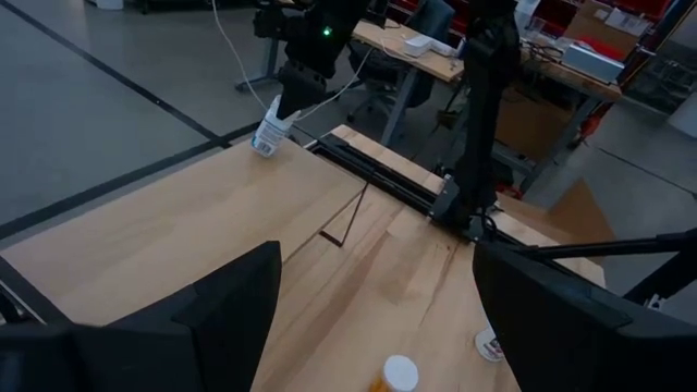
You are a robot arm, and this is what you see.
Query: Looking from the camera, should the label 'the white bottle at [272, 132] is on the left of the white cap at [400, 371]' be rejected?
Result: No.
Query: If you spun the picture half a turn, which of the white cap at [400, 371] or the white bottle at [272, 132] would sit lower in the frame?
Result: The white bottle.
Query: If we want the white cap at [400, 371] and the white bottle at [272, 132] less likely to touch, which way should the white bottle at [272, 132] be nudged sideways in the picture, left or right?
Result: Left.
